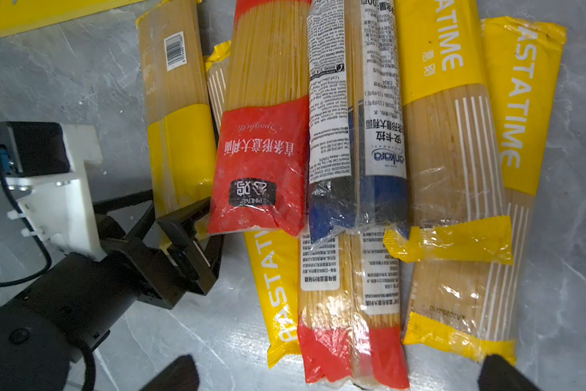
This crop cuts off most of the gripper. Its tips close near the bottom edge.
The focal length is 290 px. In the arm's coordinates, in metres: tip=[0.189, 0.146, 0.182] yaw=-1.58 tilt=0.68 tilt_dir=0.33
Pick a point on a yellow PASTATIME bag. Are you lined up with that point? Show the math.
Yellow PASTATIME bag: at (462, 294)
Spot straight below the gripper: (380, 303)
Offset right in the picture ≈ 0.061 m
Offset up in the picture ≈ 0.008 m
Picture right, in the arm's axes = (cos(yaw), sin(yaw)) = (cos(-1.58), sin(-1.58)) = (-0.009, -1.000)
Picture up, in the arm's axes = (-sin(yaw), cos(yaw)) = (1.000, -0.009)
Move = offset right × picture right + offset up × picture up = 0.061 × (-0.009, -1.000) + 0.008 × (1.000, -0.009) = (0.007, -0.061) m
Target = tip + move = (0.189, 0.146) + (0.007, -0.061) = (0.196, 0.085) m
Length of the move = √(0.007² + (-0.061)²) = 0.061 m
Lined up (within 0.02 m)? 0.061 ≥ 0.02, so no
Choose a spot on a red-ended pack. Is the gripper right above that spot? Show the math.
Red-ended pack: at (259, 190)
Spot straight below the gripper: (380, 303)
Offset right in the picture ≈ -0.091 m
Offset up in the picture ≈ 0.083 m
Picture right, in the arm's axes = (cos(yaw), sin(yaw)) = (cos(-1.58), sin(-1.58)) = (-0.009, -1.000)
Picture up, in the arm's axes = (-sin(yaw), cos(yaw)) = (1.000, -0.009)
Move = offset right × picture right + offset up × picture up = -0.091 × (-0.009, -1.000) + 0.083 × (1.000, -0.009) = (0.084, 0.090) m
Target = tip + move = (0.189, 0.146) + (0.084, 0.090) = (0.273, 0.236) m
Length of the move = √(0.084² + 0.090²) = 0.123 m
Lined up (within 0.02 m)? 0.123 ≥ 0.02, so no
